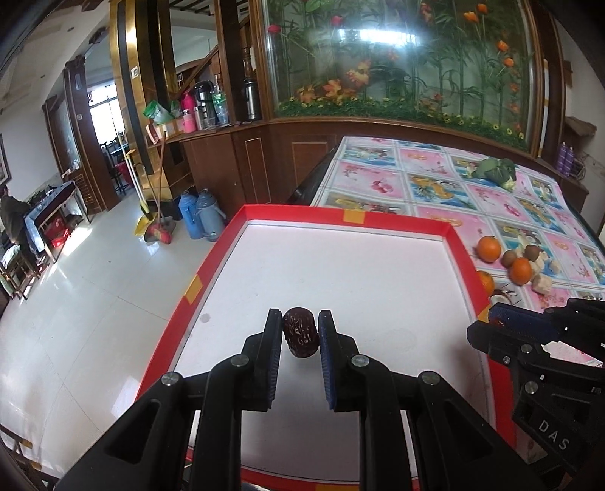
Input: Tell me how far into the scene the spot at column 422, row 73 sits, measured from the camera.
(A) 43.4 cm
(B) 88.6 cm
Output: (B) 88.6 cm
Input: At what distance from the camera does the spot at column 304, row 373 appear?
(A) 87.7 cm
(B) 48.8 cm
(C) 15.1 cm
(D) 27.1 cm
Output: (C) 15.1 cm
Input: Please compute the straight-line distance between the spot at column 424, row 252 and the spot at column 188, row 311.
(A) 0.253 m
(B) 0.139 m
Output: (A) 0.253 m
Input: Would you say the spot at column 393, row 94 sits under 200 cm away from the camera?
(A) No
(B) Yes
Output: (B) Yes
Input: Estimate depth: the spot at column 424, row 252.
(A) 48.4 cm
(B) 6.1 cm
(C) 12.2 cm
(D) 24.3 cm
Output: (D) 24.3 cm
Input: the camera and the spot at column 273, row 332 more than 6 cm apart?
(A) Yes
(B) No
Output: (A) Yes
